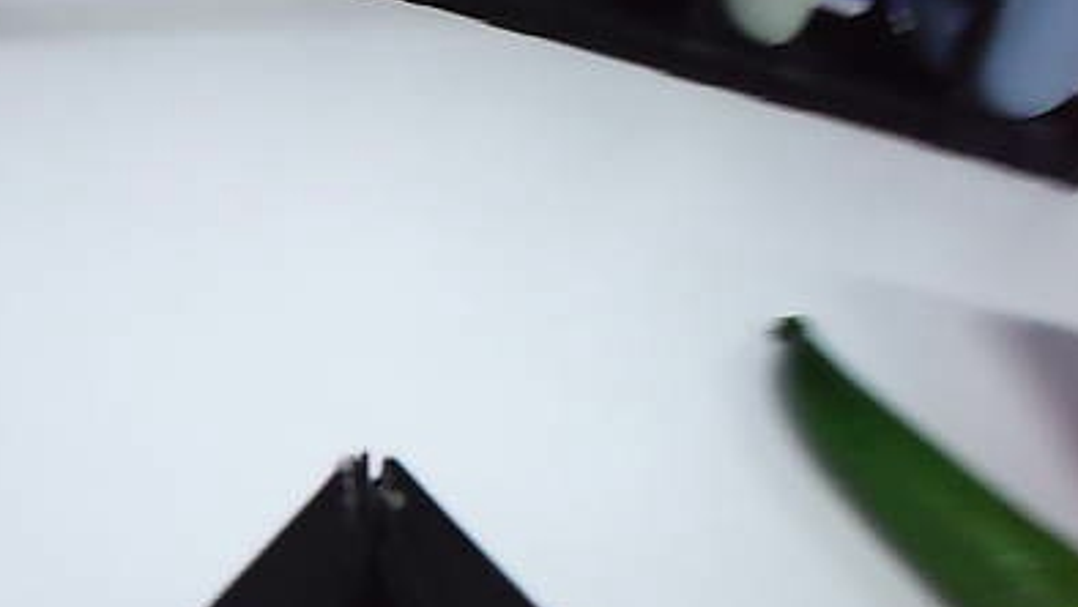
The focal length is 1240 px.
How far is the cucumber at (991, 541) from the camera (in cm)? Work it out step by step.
Actual span ~ 3.4 cm
Edges: (942, 604), (1022, 503)
Span in the image = sqrt((1022 - 942)**2 + (604 - 503)**2) = 129 px
Distance from the camera = focal length * actual span / span in the image = 1240 * 3.4 / 129 = 32.7 cm
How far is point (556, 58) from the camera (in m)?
0.56
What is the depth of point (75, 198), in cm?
35.1
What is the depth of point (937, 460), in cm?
34.1
